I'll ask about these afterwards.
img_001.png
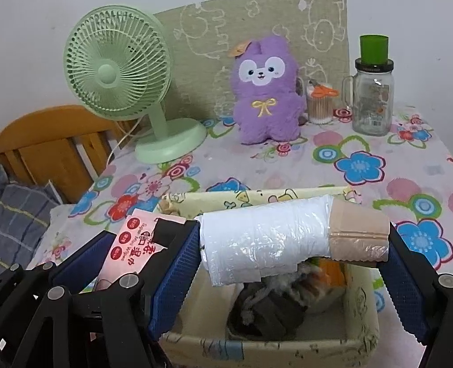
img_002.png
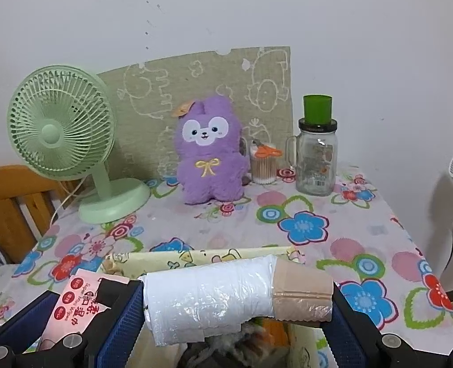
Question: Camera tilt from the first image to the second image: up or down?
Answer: Up

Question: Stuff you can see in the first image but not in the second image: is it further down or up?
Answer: Down

